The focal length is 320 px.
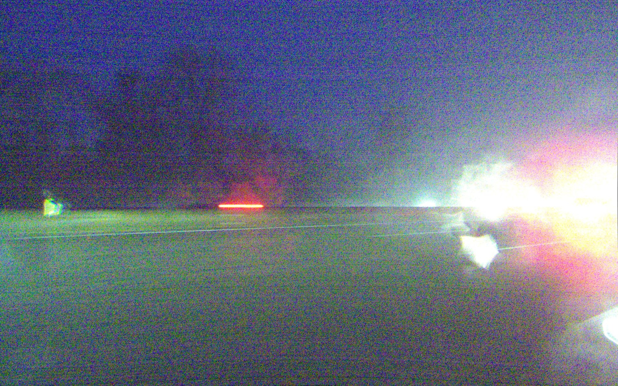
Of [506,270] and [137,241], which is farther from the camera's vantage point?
[137,241]

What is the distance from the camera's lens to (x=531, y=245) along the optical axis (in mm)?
9690

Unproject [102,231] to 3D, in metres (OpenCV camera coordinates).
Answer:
(-7.30, 1.23, 11.07)

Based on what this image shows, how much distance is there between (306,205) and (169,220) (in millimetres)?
8596

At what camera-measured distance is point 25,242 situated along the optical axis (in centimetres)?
867

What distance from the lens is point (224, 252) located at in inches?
309

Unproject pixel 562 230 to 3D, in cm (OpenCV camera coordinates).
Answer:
(1084, 146, 1367)

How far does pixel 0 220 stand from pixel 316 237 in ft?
33.6

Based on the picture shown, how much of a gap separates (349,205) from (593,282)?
15.8 m

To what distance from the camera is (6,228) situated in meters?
10.2

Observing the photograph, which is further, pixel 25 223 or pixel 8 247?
pixel 25 223

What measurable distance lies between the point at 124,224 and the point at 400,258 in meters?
10.1

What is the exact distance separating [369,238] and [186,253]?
5808 millimetres

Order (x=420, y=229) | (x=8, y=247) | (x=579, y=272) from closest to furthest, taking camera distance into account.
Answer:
(x=579, y=272), (x=8, y=247), (x=420, y=229)

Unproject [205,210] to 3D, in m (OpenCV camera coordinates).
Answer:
(-4.52, 0.63, 13.55)

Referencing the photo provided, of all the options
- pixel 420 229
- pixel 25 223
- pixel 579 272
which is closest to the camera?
pixel 579 272

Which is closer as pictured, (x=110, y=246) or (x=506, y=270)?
(x=506, y=270)

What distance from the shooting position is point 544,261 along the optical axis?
293 inches

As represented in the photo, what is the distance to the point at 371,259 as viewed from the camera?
7388 millimetres

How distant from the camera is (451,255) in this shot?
26.0 feet

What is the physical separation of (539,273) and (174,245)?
28.1 feet

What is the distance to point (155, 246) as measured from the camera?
8.50 metres

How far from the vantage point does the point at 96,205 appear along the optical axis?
14.0 metres
